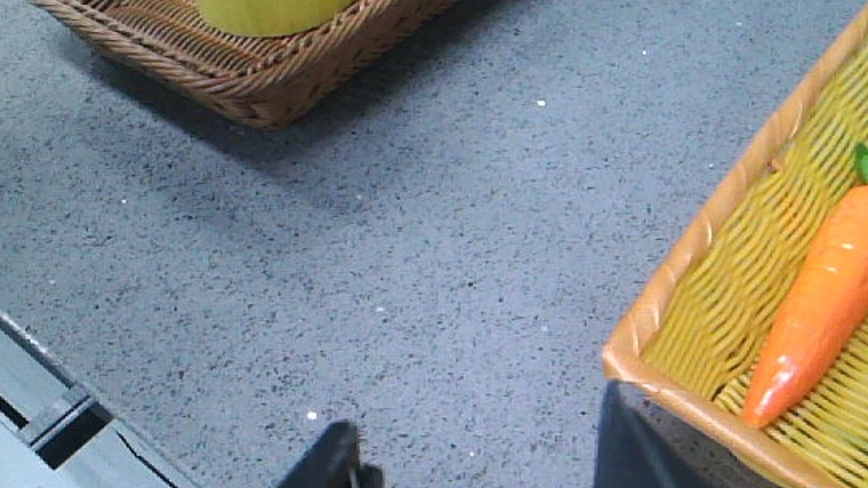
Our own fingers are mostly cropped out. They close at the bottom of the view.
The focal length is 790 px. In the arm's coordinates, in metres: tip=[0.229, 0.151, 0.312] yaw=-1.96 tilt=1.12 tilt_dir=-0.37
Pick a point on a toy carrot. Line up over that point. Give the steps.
Toy carrot: at (862, 245)
Spot straight below the gripper: below the image
Offset right in the image ≈ 0.161 m
Offset up in the image ≈ 0.185 m
Image right, in the arm's axes = (cos(yaw), sin(yaw)) = (cos(-1.96), sin(-1.96)) = (-0.379, -0.925)
Image up, in the arm's axes = (-sin(yaw), cos(yaw)) = (0.925, -0.379)
Move = offset right × image right + offset up × image up = 0.161 × (-0.379, -0.925) + 0.185 × (0.925, -0.379) = (0.110, -0.219) m
Target = tip + move = (0.229, 0.151) + (0.110, -0.219) = (0.339, -0.068) m
Length of the move = √(0.110² + (-0.219)²) = 0.245 m
Lined up to begin with (within 0.02 m)? 0.245 ≥ 0.02, so no
